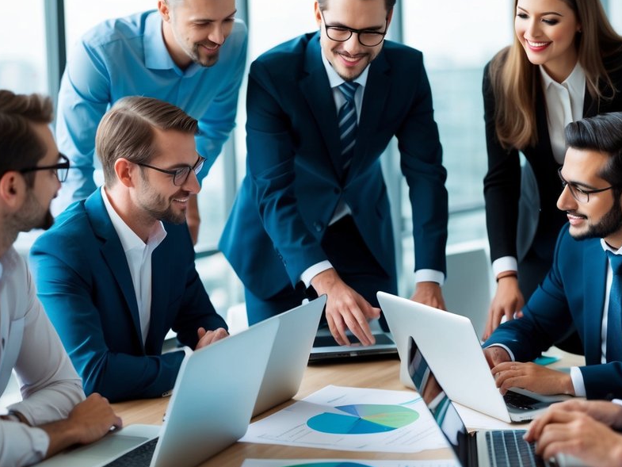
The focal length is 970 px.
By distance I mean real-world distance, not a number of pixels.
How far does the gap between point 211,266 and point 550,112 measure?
106 inches

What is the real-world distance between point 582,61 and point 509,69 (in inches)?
9.6

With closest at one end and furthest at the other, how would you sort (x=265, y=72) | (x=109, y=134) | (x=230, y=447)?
(x=230, y=447) → (x=109, y=134) → (x=265, y=72)

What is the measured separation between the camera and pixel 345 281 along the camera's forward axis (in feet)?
10.6

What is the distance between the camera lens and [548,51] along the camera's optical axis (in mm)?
2831

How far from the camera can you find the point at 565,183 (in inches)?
110

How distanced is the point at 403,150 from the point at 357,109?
0.76ft

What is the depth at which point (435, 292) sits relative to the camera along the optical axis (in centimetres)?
281

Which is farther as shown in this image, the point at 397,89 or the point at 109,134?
the point at 397,89

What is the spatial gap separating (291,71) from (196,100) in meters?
0.48

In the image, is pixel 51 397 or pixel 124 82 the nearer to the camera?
pixel 51 397

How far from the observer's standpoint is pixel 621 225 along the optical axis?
2.38 m

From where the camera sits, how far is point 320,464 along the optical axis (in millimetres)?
1803

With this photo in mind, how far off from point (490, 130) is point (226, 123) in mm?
949

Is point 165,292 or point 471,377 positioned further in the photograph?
point 165,292

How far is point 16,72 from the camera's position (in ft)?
13.9

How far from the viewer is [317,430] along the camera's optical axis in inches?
79.5

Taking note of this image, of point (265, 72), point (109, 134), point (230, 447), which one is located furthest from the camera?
point (265, 72)

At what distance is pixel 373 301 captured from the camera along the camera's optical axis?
10.6 ft

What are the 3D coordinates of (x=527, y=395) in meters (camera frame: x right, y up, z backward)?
(0.48, -0.36, -2.14)

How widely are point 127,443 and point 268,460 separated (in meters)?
0.29

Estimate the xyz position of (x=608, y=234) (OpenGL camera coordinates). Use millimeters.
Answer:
(740, -2, -2384)

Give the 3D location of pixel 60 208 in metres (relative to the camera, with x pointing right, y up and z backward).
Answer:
(-0.84, 0.08, -3.32)
